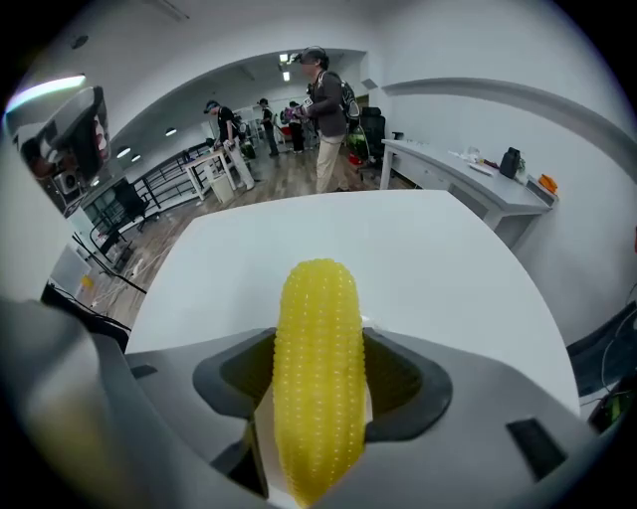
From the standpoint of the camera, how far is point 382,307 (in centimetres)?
14.4

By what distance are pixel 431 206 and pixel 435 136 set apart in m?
2.06

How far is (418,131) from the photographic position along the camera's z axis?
149.8cm

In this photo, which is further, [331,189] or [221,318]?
[331,189]

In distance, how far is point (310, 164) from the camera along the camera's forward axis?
2.82m

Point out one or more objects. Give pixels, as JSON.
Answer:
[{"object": "corn cob", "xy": [319, 368]}]

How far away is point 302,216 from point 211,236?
0.19 meters

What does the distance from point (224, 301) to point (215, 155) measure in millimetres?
2390

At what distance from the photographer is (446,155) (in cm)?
66.6

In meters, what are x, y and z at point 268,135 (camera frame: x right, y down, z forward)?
(-1.394, -3.260, 3.362)

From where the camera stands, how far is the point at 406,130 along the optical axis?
5.560 ft

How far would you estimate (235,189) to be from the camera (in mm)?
2178

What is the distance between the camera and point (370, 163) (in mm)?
2671

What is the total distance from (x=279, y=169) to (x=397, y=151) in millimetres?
2567

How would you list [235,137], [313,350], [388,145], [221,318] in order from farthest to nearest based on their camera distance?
[235,137]
[388,145]
[221,318]
[313,350]

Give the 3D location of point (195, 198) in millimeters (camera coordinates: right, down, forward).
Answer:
(-2348, -1072, 2282)

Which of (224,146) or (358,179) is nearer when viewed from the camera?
(224,146)

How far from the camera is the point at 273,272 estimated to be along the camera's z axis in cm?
19.2
